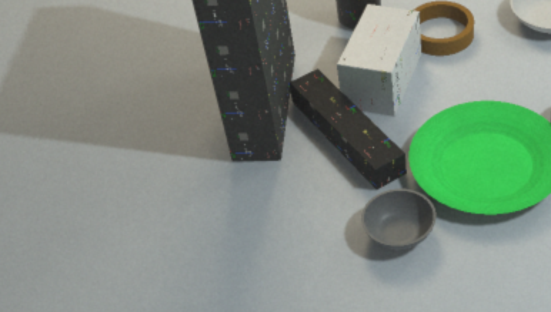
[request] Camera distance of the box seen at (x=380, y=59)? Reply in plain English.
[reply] From the viewpoint of this photo, the box seen at (x=380, y=59) is 1179 millimetres away.
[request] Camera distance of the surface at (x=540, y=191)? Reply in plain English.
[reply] The estimated depth of the surface at (x=540, y=191) from the camera is 1067 millimetres.
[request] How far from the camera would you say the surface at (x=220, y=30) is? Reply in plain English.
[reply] In this image, the depth of the surface at (x=220, y=30) is roughly 1046 millimetres.
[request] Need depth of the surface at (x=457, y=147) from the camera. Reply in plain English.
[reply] In camera coordinates, the surface at (x=457, y=147) has a depth of 1152 millimetres.
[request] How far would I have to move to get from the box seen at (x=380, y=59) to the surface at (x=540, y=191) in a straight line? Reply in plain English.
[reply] The direct distance between the box seen at (x=380, y=59) and the surface at (x=540, y=191) works out to 261 millimetres.
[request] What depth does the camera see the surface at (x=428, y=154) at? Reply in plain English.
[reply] The scene depth at the surface at (x=428, y=154) is 1140 millimetres.
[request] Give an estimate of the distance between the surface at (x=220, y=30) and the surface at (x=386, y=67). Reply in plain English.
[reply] Measured in 3D, the distance from the surface at (x=220, y=30) to the surface at (x=386, y=67) is 229 millimetres.
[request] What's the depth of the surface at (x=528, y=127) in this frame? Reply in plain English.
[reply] The surface at (x=528, y=127) sits 1145 millimetres from the camera.
